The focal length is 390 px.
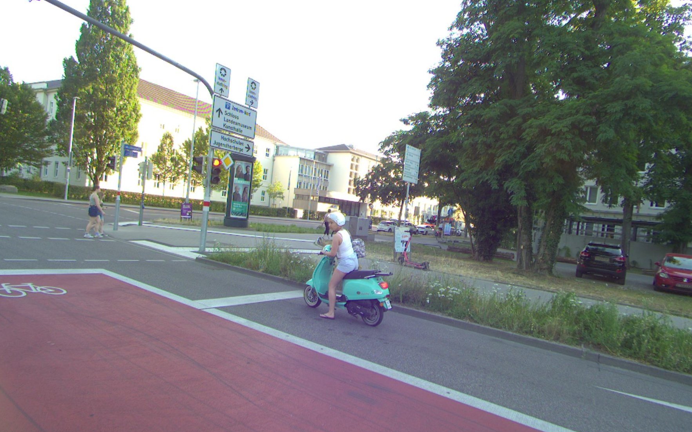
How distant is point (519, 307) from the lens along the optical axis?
687cm

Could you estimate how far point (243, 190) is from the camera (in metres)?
24.2

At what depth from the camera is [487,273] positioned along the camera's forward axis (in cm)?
1329

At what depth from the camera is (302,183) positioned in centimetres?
7550

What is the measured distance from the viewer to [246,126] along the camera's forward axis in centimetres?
1342

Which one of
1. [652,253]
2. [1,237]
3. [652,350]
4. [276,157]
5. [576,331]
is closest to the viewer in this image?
[652,350]

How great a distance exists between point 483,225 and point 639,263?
17.7 meters

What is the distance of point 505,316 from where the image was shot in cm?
666

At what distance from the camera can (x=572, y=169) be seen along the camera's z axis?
1469 centimetres

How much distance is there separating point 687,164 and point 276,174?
6208 centimetres

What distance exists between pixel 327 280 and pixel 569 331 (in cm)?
408

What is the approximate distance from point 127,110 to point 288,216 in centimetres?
2546

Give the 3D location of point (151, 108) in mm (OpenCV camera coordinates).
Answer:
(-27308, -14580, 54647)

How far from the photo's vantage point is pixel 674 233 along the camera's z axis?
1009 inches

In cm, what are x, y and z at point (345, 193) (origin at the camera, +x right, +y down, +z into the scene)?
(-15, -446, 7838)

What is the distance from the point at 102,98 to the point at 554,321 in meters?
42.9

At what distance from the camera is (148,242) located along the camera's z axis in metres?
13.7

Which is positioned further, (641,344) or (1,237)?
(1,237)

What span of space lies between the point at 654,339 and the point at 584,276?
14628mm

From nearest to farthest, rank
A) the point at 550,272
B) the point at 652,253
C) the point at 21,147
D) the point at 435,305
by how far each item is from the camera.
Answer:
the point at 435,305
the point at 550,272
the point at 652,253
the point at 21,147

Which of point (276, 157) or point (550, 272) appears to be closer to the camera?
point (550, 272)

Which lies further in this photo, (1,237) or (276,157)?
(276,157)

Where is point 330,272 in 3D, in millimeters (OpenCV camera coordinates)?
(-270, 953, 6791)
